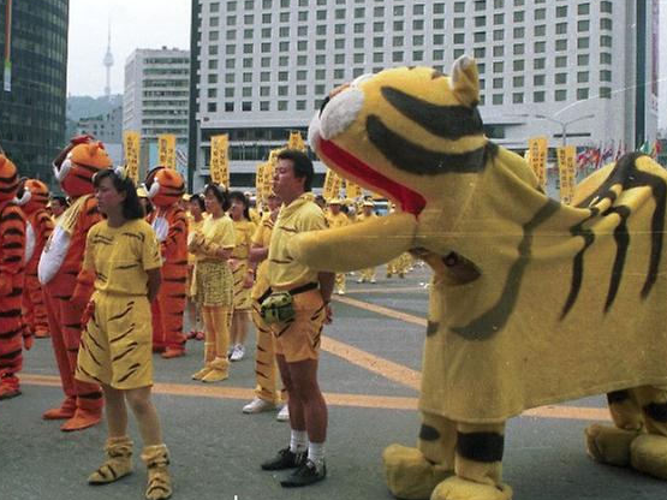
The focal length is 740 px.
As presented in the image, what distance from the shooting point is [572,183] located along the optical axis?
4527mm

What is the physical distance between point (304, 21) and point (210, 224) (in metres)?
2.52

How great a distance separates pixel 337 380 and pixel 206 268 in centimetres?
162

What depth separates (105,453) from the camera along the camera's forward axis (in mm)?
4551

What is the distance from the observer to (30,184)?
7.96 meters

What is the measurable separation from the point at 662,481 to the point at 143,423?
278 cm

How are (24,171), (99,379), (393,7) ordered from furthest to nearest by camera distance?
(24,171), (393,7), (99,379)

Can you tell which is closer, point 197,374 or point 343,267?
point 343,267

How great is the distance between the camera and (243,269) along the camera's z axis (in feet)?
24.2

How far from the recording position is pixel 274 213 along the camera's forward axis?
6.25m

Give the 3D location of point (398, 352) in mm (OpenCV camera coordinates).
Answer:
(662, 1045, 7598)

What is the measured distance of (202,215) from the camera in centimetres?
997

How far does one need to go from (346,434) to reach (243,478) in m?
0.94

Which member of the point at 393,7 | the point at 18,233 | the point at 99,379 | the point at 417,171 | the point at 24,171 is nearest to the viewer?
the point at 417,171

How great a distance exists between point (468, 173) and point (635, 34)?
1662 mm

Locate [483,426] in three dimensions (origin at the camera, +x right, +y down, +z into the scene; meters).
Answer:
(0.67, 0.78, 3.34)

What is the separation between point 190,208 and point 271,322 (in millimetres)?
6517

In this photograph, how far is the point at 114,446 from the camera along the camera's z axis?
4.09 m

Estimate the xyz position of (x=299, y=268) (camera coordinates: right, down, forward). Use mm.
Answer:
(-189, 103, 4173)

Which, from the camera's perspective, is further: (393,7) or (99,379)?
(393,7)

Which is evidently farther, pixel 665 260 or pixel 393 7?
pixel 393 7

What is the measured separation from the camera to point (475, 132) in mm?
3216

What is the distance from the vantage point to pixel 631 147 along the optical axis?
13.8 ft
